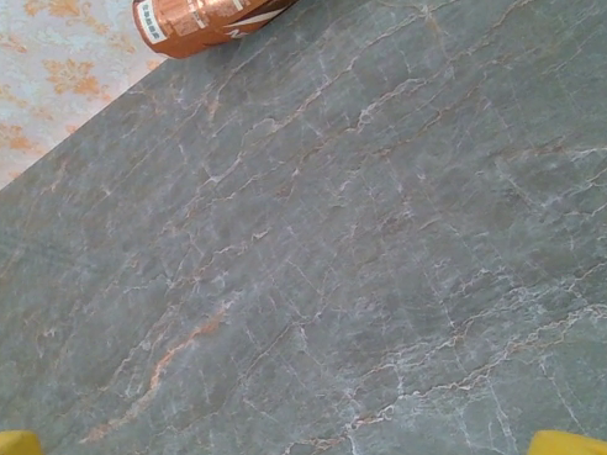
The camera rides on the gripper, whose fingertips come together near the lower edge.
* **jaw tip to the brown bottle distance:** 32 centimetres
